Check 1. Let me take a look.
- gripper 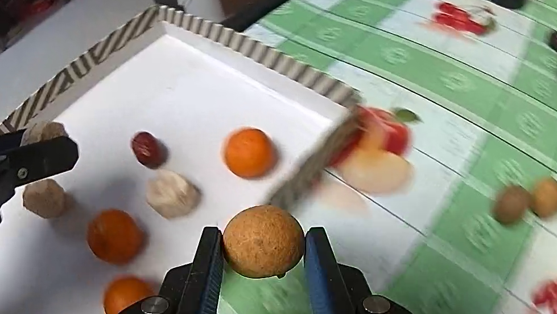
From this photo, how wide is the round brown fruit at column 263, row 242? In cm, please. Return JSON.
{"value_cm": 2.7}
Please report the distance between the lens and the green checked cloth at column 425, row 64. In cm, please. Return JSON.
{"value_cm": 25.8}
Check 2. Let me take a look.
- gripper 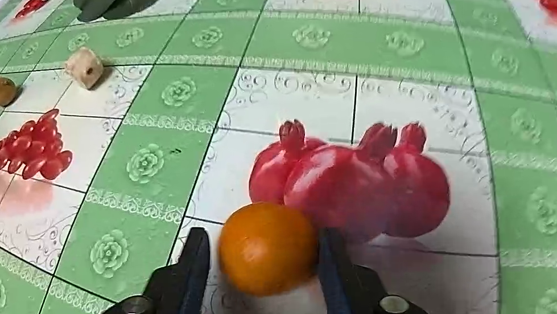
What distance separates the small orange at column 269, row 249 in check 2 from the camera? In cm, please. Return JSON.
{"value_cm": 10.6}
